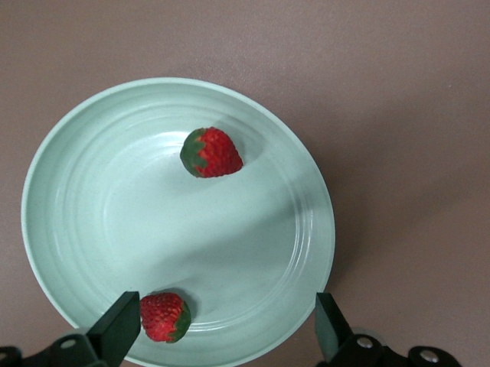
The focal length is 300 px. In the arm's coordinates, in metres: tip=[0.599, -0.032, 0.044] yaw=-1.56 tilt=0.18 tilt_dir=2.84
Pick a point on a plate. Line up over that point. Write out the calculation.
Plate: pixel (84, 138)
Spot straight below the gripper: (236, 258)
Offset right in the picture: about -0.092 m
Offset up in the picture: about 0.086 m
Picture right, in the arm's axes = (cos(yaw), sin(yaw)) = (cos(-1.56), sin(-1.56)) = (0.011, -1.000)
Picture up, in the arm's axes = (-sin(yaw), cos(yaw)) = (1.000, 0.011)
Move = offset right * picture right + offset up * picture up = -0.092 * (0.011, -1.000) + 0.086 * (1.000, 0.011) = (0.085, 0.093) m
Goal = tip + move = (0.599, -0.032) + (0.085, 0.093) = (0.684, 0.061) m
Length of the move = sqrt(0.085^2 + 0.093^2) = 0.126 m
Lined up before the move (within 0.02 m)? 0.126 >= 0.02, so no
